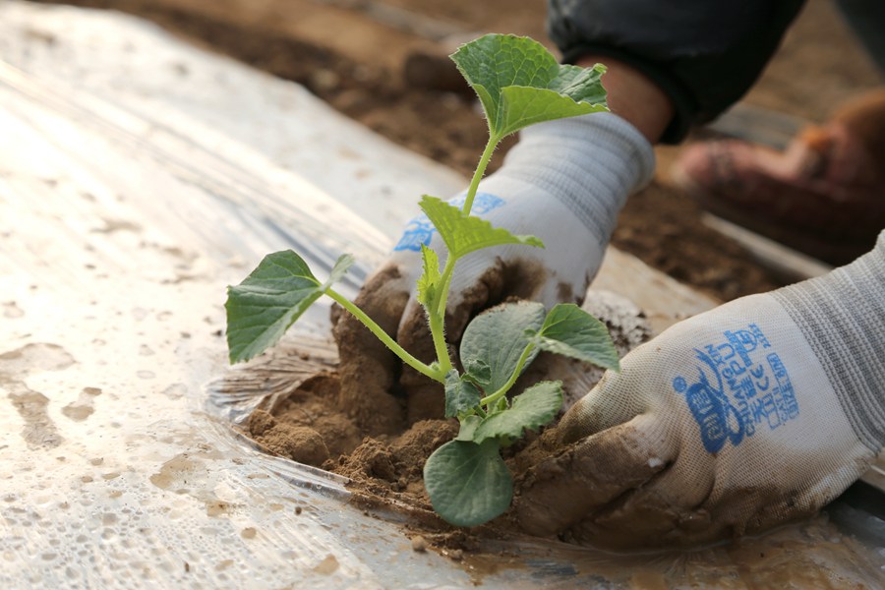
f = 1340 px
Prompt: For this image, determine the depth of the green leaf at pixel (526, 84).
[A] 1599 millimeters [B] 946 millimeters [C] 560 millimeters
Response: C

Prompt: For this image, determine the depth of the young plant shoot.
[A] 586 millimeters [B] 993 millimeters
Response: A

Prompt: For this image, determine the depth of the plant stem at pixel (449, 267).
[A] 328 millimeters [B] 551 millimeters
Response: B

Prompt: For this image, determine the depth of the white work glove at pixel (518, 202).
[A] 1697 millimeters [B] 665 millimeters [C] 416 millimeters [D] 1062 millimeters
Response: B

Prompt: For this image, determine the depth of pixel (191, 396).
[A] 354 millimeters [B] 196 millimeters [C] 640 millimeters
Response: C

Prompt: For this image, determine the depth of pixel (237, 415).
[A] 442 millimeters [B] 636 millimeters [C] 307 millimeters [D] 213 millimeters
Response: B

